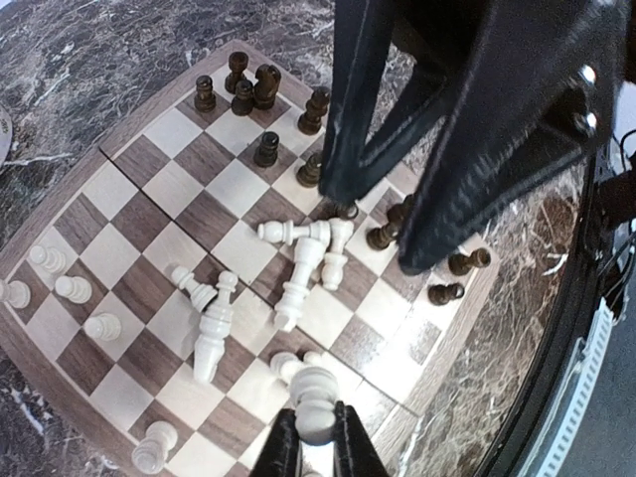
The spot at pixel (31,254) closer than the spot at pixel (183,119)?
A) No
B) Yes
B) Yes
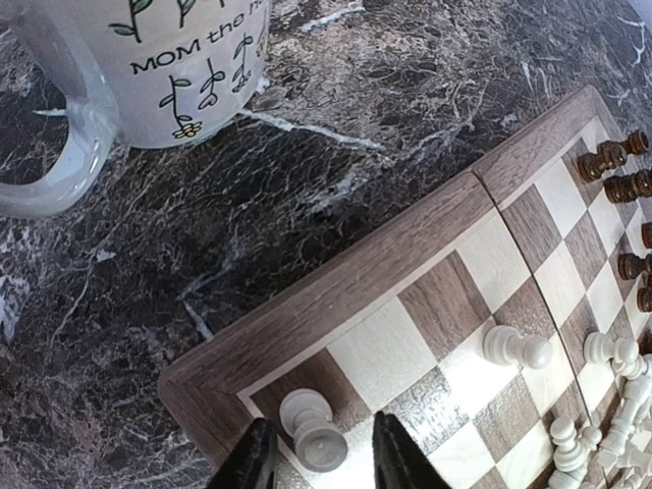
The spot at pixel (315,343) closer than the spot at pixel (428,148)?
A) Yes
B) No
A) Yes
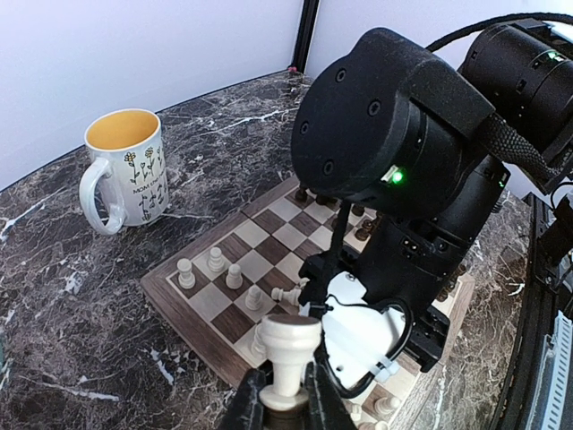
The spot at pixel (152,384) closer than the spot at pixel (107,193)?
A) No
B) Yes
B) Yes
